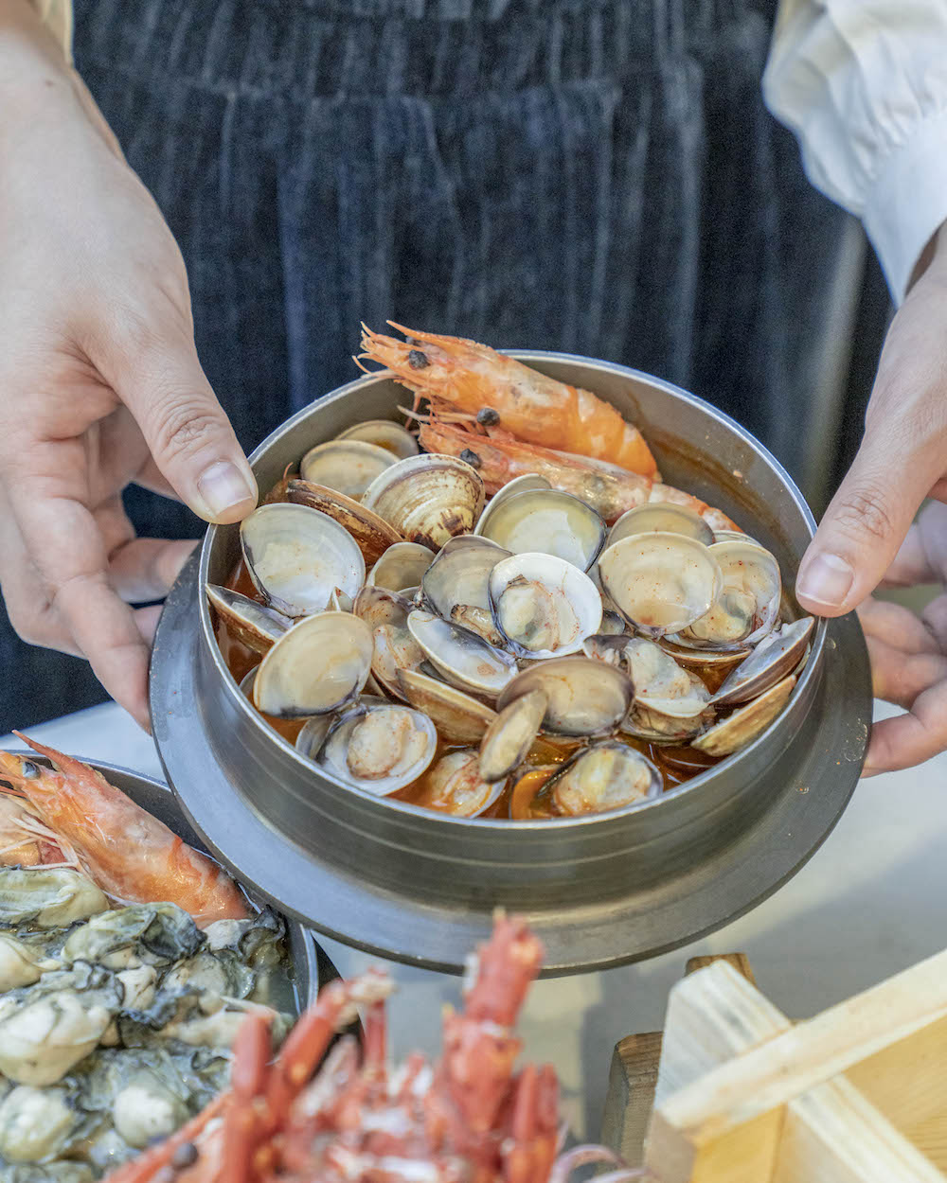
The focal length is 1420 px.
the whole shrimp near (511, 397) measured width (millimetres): 23
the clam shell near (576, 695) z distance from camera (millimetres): 388
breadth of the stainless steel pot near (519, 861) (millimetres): 183
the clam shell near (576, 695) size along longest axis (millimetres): 34
